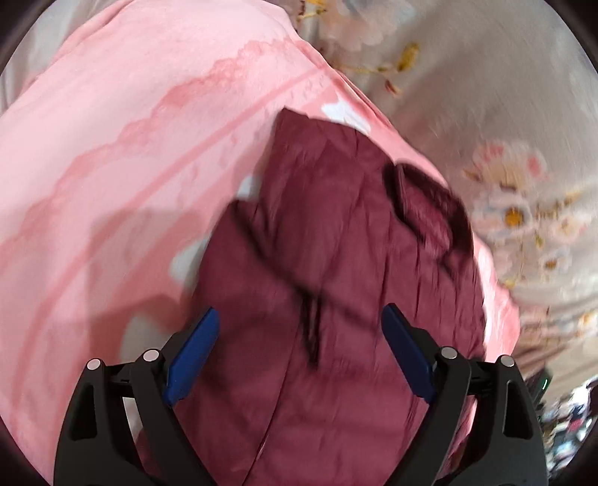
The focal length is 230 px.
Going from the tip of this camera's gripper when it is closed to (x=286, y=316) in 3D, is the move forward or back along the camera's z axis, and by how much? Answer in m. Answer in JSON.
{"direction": "forward", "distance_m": 0.037}

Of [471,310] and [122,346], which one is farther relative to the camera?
[471,310]

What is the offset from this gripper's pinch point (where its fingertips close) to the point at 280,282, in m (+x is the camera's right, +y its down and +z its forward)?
(-0.014, -0.004, 0.044)

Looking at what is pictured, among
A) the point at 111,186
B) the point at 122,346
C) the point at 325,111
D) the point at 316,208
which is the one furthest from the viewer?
the point at 325,111

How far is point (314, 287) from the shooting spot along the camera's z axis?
0.181m

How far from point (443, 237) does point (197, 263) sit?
40.5 centimetres

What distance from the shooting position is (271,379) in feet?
0.456

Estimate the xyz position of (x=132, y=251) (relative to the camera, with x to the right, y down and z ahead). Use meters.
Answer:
(-0.115, 0.006, 0.129)

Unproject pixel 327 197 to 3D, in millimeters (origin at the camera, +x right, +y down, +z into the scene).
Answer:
(30, -48, 238)

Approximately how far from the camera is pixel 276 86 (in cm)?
24.5

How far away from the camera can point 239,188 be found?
0.197 m

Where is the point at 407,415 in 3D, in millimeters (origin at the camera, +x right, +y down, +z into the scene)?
(124, 198, 185)

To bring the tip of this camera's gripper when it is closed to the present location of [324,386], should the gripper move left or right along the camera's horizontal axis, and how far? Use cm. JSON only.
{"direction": "right", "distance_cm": 2.1}

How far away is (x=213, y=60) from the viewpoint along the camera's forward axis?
18.6 centimetres

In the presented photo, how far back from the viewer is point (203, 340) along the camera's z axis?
0.090m

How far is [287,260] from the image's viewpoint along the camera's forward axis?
0.183 metres

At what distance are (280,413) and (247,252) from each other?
0.123 meters

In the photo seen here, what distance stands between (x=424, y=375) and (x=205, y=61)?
315mm

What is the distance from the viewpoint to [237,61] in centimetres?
20.0

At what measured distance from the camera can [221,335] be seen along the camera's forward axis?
0.137 meters

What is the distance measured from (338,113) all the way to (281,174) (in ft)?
0.674

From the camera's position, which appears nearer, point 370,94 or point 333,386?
point 333,386

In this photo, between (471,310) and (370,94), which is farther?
(370,94)

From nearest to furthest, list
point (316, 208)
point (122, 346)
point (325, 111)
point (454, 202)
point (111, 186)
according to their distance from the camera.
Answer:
point (122, 346) → point (111, 186) → point (316, 208) → point (325, 111) → point (454, 202)

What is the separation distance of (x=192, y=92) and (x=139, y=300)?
205 mm

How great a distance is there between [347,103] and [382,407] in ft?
1.495

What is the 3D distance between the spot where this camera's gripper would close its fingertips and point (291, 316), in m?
0.045
